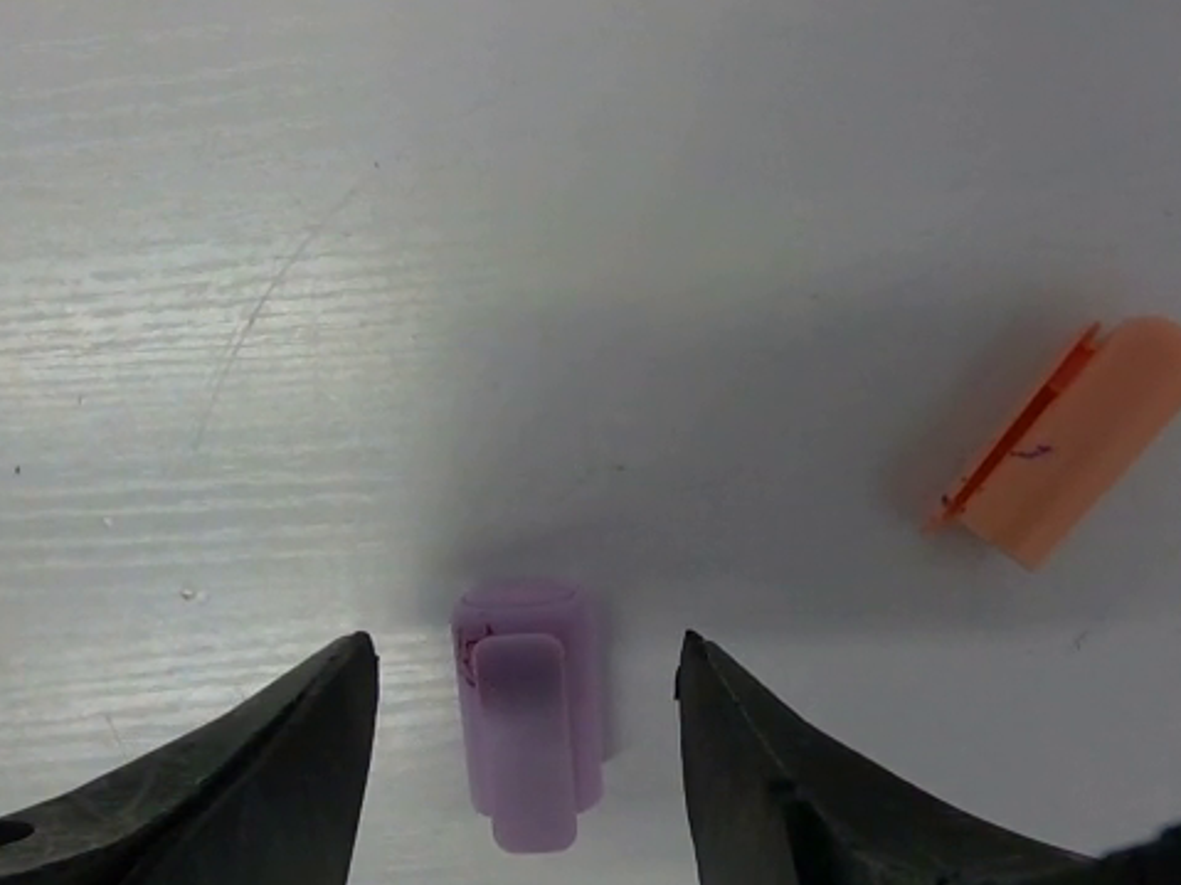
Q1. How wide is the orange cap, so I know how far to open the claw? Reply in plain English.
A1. I'd say 1.7cm.

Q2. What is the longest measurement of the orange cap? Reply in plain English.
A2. About 4.0cm, I think.

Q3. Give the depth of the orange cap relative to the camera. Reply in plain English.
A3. Looks like 13.9cm.

